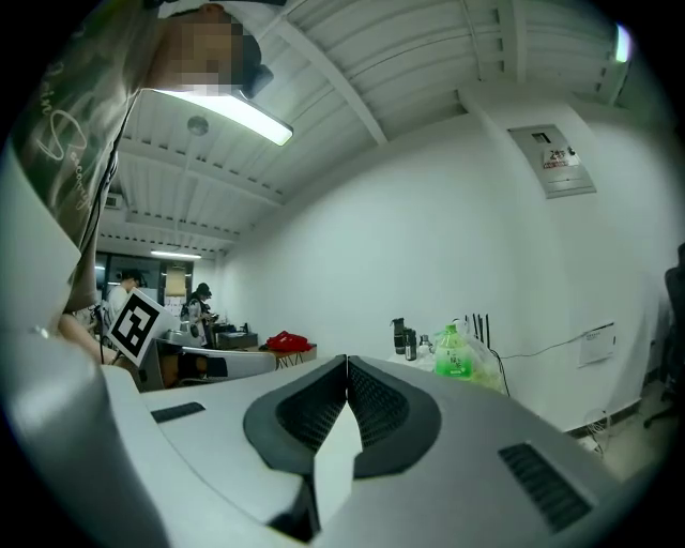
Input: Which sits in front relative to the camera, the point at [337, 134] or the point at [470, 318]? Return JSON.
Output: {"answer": "point at [470, 318]"}
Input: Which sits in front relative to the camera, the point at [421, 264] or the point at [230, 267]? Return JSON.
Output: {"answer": "point at [421, 264]"}
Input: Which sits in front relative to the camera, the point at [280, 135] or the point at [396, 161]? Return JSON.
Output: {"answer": "point at [280, 135]"}
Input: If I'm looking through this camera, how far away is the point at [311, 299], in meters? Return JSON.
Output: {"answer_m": 1.76}
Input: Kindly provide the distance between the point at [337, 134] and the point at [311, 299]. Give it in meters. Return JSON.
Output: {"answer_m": 1.83}
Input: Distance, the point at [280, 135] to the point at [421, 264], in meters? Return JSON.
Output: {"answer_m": 1.52}
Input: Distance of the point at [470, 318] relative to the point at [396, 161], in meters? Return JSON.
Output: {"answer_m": 1.46}
